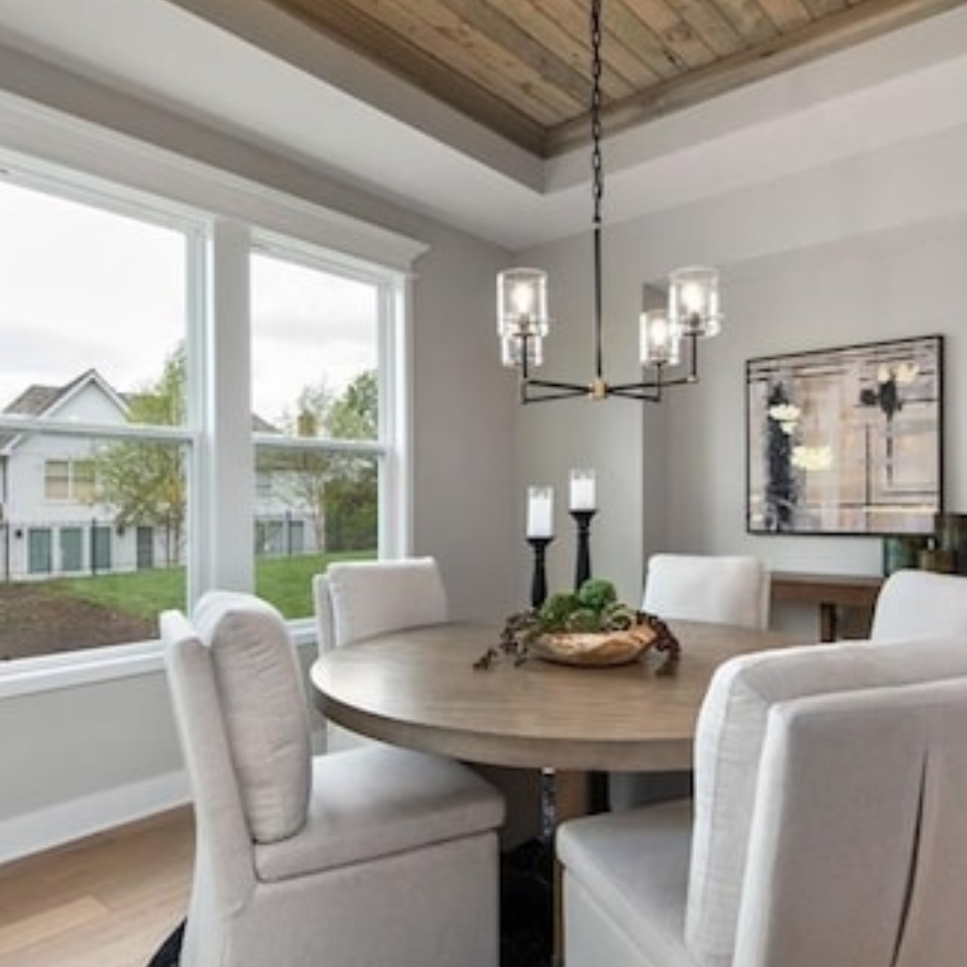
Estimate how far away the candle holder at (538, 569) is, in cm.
219.9
